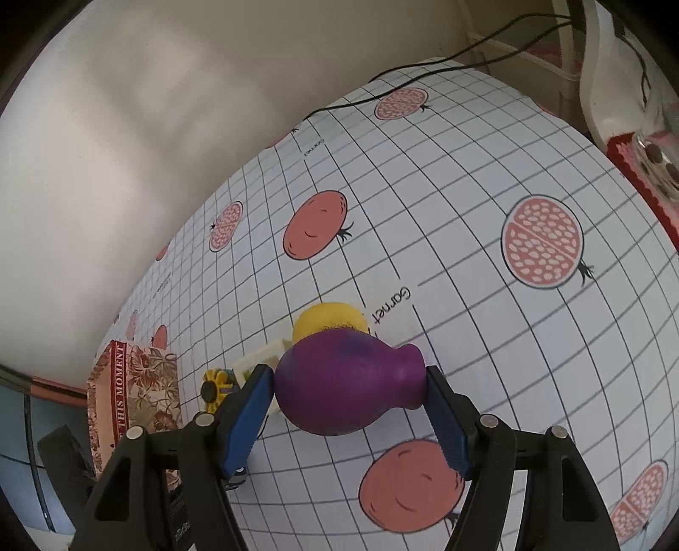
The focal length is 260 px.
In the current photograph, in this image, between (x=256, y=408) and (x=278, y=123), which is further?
(x=278, y=123)

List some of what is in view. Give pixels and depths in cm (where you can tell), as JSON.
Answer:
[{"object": "purple vase", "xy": [344, 390], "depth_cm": 9.1}, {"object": "yellow foam ball", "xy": [331, 318], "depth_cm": 12.4}, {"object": "black cable", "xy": [425, 72]}]

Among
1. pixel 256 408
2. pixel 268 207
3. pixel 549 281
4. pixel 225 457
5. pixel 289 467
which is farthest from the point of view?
pixel 268 207

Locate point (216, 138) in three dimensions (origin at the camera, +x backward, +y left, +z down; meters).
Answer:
(-0.333, 0.199, -0.242)

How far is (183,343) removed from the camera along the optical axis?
0.892 ft

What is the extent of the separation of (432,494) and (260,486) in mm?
139

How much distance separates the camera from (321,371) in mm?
94

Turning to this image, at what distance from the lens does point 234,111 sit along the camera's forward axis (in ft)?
0.996

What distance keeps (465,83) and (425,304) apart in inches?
9.83

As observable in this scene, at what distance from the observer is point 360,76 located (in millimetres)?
290

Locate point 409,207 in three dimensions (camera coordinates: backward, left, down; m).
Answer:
(-0.179, -0.051, -0.060)

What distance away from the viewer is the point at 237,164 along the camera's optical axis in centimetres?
38.5

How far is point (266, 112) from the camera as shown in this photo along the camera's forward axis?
32.1 centimetres

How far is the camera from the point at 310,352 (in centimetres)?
10.0

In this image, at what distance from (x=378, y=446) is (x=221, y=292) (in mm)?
215

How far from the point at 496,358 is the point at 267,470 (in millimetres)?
185

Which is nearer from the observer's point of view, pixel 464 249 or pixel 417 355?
pixel 417 355

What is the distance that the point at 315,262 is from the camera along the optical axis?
20.6 centimetres
